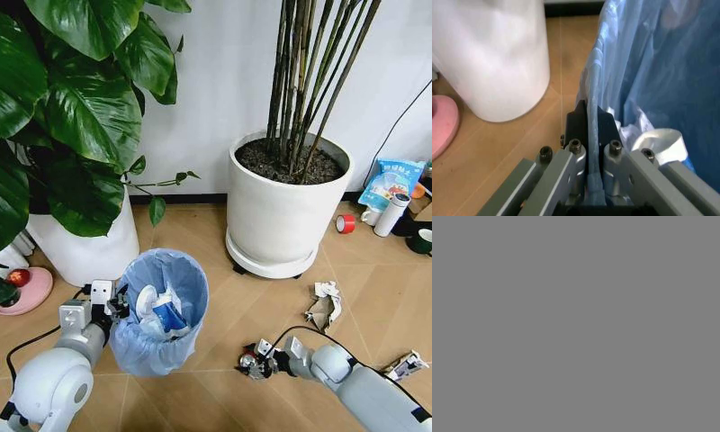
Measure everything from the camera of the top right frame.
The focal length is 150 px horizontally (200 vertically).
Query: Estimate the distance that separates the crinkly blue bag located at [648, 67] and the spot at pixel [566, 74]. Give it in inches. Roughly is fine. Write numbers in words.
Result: Seventeen inches
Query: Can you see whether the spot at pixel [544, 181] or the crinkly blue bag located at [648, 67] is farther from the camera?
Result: The crinkly blue bag located at [648, 67]
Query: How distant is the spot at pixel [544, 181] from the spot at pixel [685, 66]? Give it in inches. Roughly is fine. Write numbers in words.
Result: Nine inches
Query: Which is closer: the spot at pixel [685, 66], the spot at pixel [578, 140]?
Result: The spot at pixel [578, 140]
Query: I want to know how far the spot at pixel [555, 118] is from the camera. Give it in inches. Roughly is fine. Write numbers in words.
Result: Twenty-one inches
